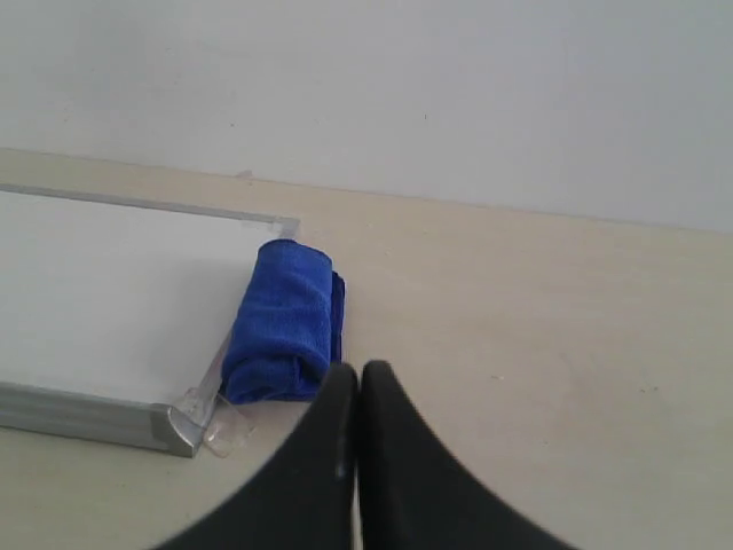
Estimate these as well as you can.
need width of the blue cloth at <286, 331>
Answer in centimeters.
7.7cm
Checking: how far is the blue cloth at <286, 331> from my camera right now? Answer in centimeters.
38.5cm
